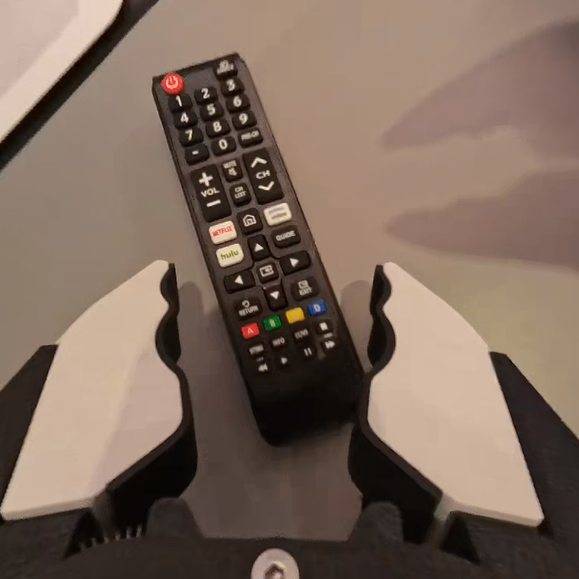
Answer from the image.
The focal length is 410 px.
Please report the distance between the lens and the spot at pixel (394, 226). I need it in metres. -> Close to 0.178 metres.
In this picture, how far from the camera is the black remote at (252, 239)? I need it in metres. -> Roughly 0.163 metres from the viewpoint.
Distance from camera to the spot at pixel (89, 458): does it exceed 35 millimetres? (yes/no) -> Yes.
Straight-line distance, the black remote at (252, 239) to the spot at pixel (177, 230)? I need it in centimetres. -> 5.1 centimetres
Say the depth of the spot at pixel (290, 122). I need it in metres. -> Close to 0.194 metres.
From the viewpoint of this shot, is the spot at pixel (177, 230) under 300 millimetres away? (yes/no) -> Yes.
